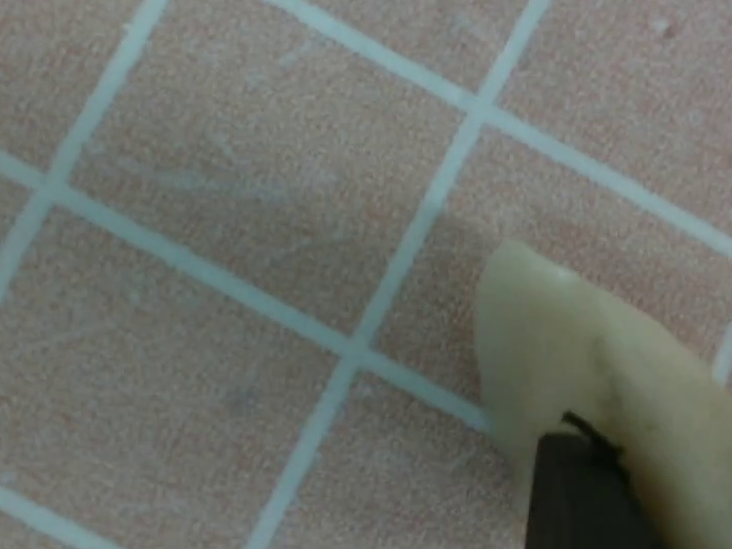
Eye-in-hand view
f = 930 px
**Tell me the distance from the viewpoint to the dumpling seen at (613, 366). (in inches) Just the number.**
4

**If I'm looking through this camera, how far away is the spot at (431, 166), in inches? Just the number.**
5

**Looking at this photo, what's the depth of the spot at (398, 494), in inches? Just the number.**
5

